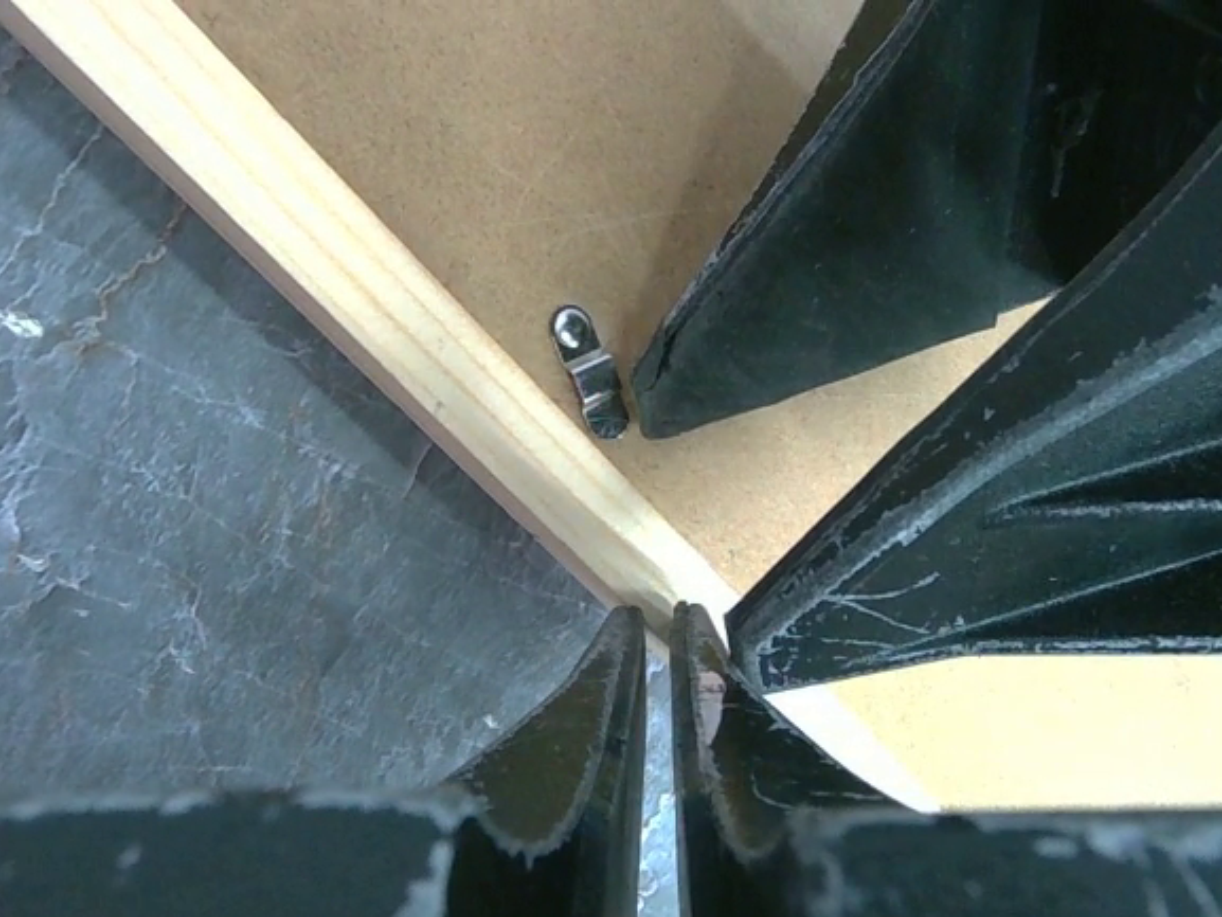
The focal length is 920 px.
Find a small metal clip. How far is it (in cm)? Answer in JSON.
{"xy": [587, 361], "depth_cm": 14.9}
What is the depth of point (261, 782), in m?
0.144
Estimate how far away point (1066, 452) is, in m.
0.094
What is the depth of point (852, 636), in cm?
10.9
